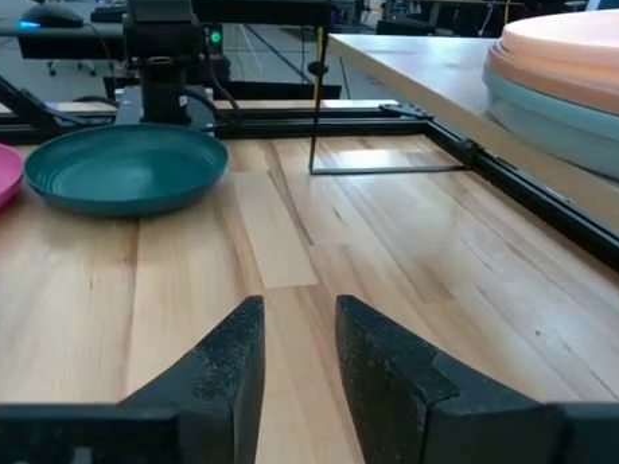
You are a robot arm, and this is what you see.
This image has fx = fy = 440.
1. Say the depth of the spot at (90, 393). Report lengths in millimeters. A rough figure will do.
Around 227 millimeters
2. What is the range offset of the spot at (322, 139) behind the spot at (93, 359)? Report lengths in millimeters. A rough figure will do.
Around 342 millimeters
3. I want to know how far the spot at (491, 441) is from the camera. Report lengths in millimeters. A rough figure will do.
Around 49 millimeters
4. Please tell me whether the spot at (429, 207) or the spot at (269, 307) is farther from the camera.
The spot at (429, 207)
